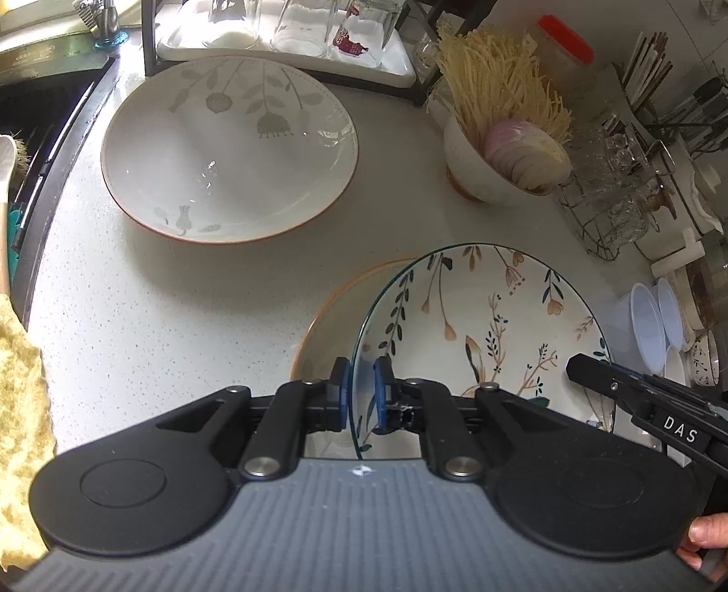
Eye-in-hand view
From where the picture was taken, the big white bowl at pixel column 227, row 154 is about 23.4 cm away.
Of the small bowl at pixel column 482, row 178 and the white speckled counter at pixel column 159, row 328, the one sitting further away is the small bowl.
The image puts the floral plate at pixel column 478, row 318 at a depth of 21.5 cm.
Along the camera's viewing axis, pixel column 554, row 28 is 29.4 cm out.
